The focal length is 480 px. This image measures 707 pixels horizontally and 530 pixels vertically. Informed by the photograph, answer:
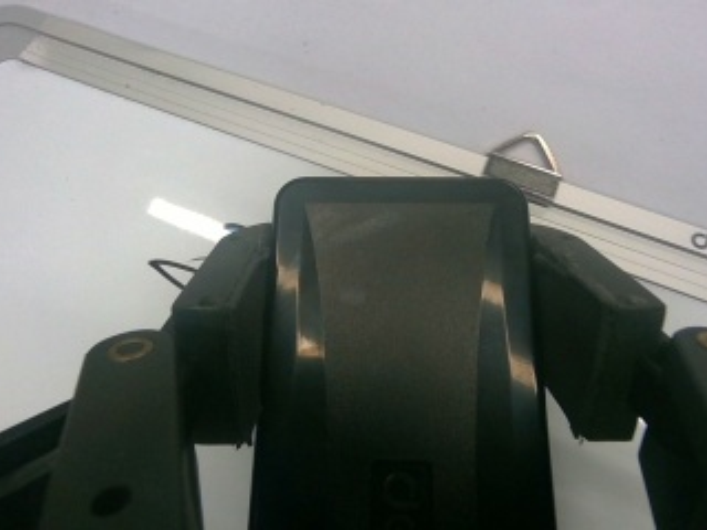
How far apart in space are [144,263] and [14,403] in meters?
0.044

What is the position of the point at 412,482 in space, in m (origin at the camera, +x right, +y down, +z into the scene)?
(0.009, 0.032, 0.071)

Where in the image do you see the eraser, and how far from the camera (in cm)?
(403, 354), 7.8 cm

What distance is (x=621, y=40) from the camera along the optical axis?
5.67 inches

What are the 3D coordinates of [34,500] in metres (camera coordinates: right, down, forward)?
(-0.040, 0.030, 0.061)

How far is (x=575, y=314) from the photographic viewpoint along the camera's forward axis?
0.244 ft

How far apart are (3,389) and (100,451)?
0.088m

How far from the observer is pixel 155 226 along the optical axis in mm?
125

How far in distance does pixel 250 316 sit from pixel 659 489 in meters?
0.064

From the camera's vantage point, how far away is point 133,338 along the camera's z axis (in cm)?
7.0

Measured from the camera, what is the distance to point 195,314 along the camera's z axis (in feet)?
0.220

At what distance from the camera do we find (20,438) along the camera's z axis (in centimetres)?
6.4

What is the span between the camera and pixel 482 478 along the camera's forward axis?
0.072 metres

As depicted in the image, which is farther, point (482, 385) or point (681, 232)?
point (681, 232)

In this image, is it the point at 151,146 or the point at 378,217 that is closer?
the point at 378,217

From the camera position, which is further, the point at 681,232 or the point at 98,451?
the point at 681,232

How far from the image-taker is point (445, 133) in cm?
13.8
